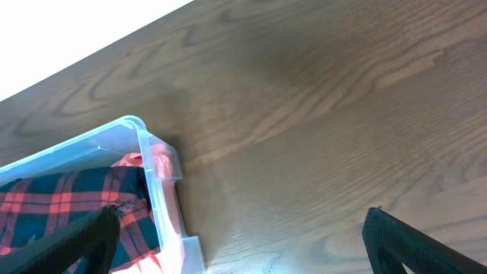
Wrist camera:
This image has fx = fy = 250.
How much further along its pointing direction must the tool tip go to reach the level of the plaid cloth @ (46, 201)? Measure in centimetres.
about 23.4 cm
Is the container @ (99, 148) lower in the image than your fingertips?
no
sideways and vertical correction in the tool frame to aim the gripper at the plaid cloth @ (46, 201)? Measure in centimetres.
left 30.9 cm and down 18.3 cm
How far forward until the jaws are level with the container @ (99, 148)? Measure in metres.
about 0.279 m
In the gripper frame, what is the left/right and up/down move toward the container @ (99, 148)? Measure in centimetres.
left 23.1 cm and down 11.1 cm
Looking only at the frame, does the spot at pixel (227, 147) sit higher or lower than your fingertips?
higher
